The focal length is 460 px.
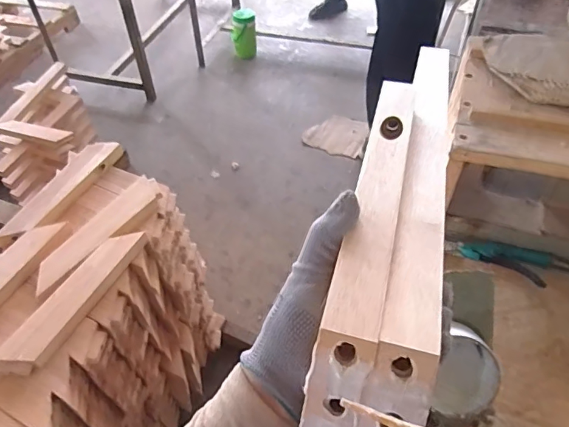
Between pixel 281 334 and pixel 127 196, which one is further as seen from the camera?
pixel 127 196

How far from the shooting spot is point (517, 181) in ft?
5.84

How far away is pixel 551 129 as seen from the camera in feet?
2.18

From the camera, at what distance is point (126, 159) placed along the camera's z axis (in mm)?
2055

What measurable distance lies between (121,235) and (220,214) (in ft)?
3.23

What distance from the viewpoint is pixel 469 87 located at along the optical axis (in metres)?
0.74

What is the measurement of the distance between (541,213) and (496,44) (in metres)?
0.30

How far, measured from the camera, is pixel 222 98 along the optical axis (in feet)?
8.46

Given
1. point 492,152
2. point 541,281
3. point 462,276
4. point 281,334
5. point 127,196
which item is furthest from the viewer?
point 127,196

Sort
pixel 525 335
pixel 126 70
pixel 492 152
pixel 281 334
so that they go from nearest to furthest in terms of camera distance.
pixel 281 334 < pixel 492 152 < pixel 525 335 < pixel 126 70

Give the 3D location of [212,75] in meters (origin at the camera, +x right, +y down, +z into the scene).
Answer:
(-0.434, -0.824, 2.759)

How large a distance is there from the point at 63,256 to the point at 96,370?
212 millimetres

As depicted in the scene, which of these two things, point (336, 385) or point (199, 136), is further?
point (199, 136)

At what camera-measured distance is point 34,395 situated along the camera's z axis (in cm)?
66.6

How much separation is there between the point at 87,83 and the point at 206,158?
3.179ft

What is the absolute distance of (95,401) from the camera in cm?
78.7

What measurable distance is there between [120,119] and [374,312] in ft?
7.99

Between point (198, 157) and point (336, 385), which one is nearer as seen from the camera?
point (336, 385)

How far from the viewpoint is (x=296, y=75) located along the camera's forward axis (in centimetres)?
272.4

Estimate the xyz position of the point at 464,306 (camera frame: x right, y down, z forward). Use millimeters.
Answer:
(188, 98, 499)

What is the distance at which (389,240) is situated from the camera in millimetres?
277

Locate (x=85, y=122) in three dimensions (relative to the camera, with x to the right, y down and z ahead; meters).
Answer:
(-0.829, -0.378, 1.885)

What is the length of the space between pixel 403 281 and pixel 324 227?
0.180ft
